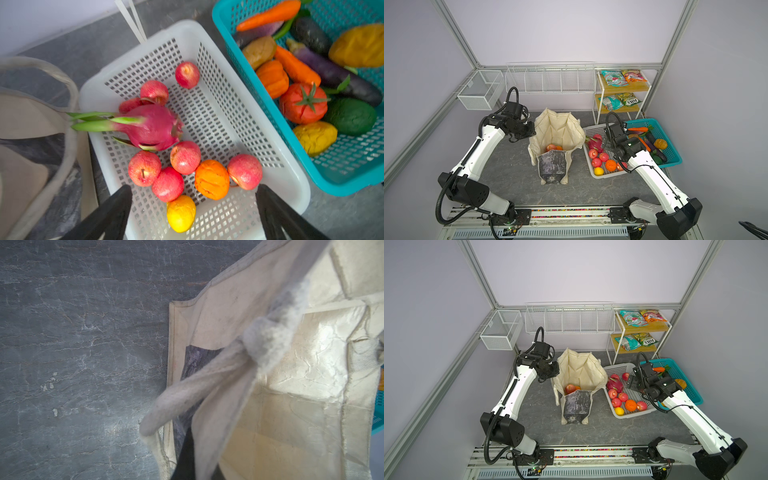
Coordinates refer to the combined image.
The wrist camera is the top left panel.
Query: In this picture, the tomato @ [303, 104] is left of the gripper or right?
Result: It's right for the tomato @ [303, 104].
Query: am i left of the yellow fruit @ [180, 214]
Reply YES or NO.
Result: NO
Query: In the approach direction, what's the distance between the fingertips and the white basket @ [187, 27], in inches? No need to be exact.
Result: Close to 9in.
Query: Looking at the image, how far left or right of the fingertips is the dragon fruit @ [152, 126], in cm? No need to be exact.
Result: 7cm to the left.
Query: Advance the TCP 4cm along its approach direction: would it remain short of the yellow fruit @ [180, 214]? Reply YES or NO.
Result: YES
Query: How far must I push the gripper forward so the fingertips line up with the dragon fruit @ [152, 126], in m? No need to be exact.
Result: The dragon fruit @ [152, 126] is 0.14m ahead.
